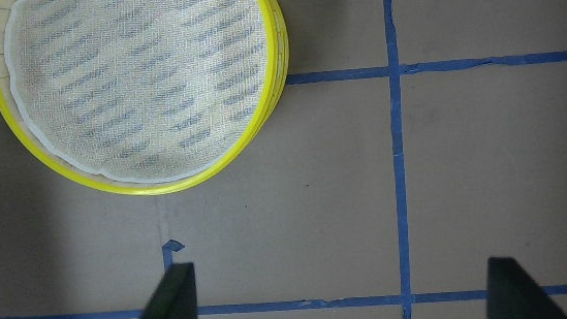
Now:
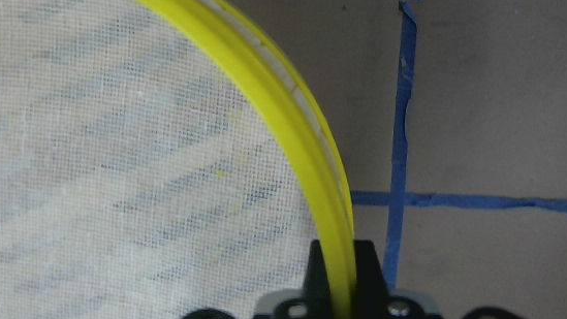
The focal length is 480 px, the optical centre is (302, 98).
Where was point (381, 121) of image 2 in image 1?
[375, 16]
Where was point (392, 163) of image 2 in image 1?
[387, 45]
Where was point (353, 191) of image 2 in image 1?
[362, 68]
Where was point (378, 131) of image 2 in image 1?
[374, 23]
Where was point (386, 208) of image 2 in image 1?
[387, 77]
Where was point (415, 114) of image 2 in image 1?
[398, 7]
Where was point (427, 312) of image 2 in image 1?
on the gripper
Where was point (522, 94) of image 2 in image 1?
out of view
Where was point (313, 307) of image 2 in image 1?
on the gripper
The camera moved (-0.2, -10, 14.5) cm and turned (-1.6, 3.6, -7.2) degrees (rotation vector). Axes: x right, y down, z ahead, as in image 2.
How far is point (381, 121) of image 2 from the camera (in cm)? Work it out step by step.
Match in image 1: (375, 16)
Lens distortion: small
Corrected for the turn = (375, 16) rotated by (1.6, -3.6, 7.2) degrees = (355, 11)
Disparity in y = 11 - 121 = -110 px
Pixels from centre = 11 - 98 = -87 px
Depth = (focal length · move down - pixels from centre · move ahead) / disparity = (480 · (-10) - (-87) · 14.5) / (-110) = (-4800 - (-1261.5)) / (-110) = -3538.5 / (-110) = 32.2 cm
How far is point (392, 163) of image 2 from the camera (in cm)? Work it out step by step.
Match in image 1: (387, 45)
Lens distortion: small
Corrected for the turn = (387, 45) rotated by (1.6, -3.6, 7.2) degrees = (363, 41)
Disparity in y = 41 - 163 = -122 px
Pixels from centre = 41 - 98 = -57 px
Depth = (focal length · move down - pixels from centre · move ahead) / disparity = (480 · (-10) - (-57) · 14.5) / (-122) = (-4800 - (-826.5)) / (-122) = -3973.5 / (-122) = 32.6 cm
